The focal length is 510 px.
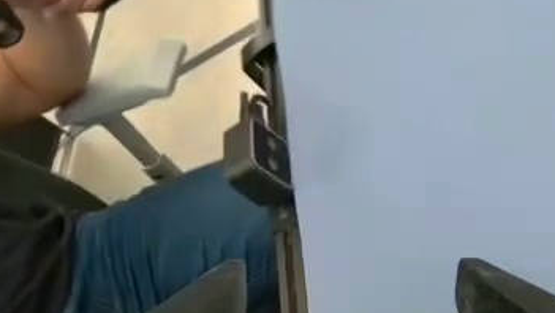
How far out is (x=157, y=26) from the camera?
2179mm

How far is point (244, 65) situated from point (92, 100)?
31.7 cm

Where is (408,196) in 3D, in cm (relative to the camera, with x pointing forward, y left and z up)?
(31.1, -8.1, -2.5)

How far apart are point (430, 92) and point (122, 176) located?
1546mm

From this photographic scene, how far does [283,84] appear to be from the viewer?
0.44 meters

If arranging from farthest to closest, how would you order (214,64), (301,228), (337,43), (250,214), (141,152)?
(214,64), (141,152), (250,214), (337,43), (301,228)

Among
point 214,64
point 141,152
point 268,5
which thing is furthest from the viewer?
point 214,64

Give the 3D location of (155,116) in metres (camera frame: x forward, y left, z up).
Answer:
(1.846, 0.429, 0.140)

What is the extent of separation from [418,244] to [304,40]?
23.7cm

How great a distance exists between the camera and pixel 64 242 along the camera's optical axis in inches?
25.49

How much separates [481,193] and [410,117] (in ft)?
0.26

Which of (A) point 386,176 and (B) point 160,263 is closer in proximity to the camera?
(A) point 386,176

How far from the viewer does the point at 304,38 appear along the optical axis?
0.46 m

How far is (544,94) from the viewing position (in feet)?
0.97

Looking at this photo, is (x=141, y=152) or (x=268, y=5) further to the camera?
(x=141, y=152)

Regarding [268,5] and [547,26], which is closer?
[547,26]

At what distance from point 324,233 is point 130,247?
0.39m

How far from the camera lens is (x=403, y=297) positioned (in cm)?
27.7

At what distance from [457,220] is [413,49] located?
148 mm

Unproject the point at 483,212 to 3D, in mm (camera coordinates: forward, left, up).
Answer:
(278, -115, -31)

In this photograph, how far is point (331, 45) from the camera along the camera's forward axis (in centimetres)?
43.5

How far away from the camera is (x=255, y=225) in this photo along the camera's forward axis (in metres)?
0.60

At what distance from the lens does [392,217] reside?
310 millimetres
